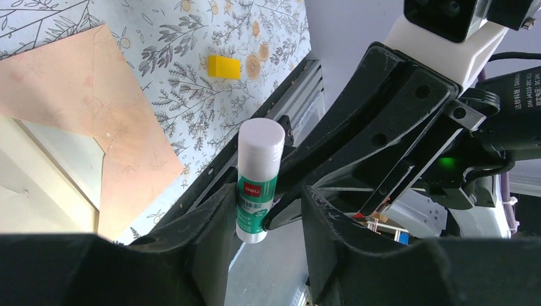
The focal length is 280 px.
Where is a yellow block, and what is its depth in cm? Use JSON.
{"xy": [224, 67], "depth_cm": 34.5}
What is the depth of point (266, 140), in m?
0.113
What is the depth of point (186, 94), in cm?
31.1
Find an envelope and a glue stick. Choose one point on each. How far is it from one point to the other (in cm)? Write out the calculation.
Envelope: at (70, 89), depth ≈ 20.7 cm
Glue stick: at (261, 135), depth ≈ 11.4 cm
Difference in the image plane ≈ 15.6 cm
Depth difference = 20.7 - 11.4 = 9.3 cm
Total distance = √(difference in the image plane² + depth difference²) = √(15.6² + 9.3²) = 18.2 cm
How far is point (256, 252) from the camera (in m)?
0.497
